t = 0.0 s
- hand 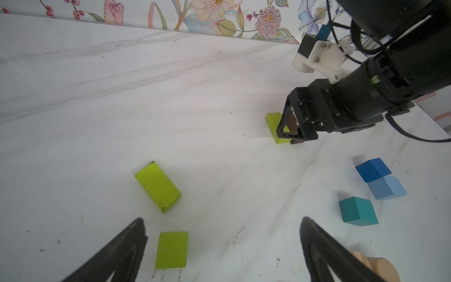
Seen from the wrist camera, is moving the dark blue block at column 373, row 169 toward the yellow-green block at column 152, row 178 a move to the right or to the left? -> Left.
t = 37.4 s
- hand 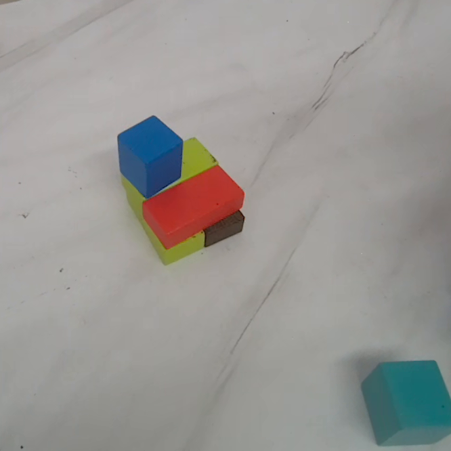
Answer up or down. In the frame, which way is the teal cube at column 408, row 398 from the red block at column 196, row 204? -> Down.
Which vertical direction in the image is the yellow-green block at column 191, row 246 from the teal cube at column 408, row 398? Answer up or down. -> Up.
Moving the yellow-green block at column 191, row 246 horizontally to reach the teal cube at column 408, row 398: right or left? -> Right.
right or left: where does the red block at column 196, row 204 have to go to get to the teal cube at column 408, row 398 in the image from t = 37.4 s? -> Right.
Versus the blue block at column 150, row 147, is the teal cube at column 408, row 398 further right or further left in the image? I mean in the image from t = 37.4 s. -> Right.
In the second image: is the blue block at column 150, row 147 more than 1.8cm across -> Yes.
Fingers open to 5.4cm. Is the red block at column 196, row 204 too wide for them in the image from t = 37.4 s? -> No.
